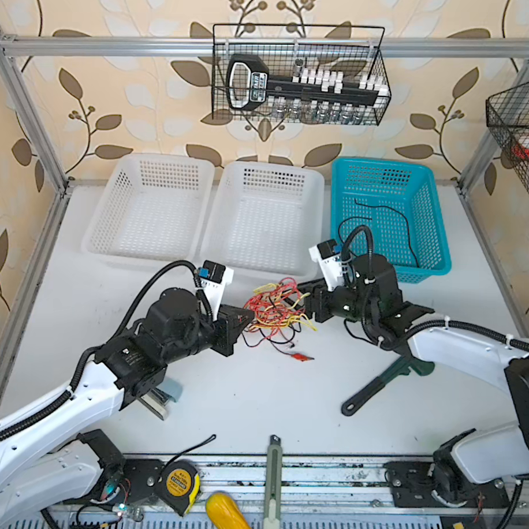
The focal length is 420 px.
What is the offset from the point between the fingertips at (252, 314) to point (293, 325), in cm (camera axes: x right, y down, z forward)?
7.1, 1.5, -2.0
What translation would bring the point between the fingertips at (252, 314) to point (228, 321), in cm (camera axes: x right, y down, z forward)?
-4.2, -1.0, -10.4
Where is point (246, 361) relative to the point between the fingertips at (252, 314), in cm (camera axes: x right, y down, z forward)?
-0.9, 12.8, 13.5
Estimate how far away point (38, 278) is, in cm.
105.3
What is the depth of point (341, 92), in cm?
83.4
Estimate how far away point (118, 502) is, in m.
0.727
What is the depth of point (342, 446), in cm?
80.9
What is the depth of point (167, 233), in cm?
111.8
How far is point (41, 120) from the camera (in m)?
1.108
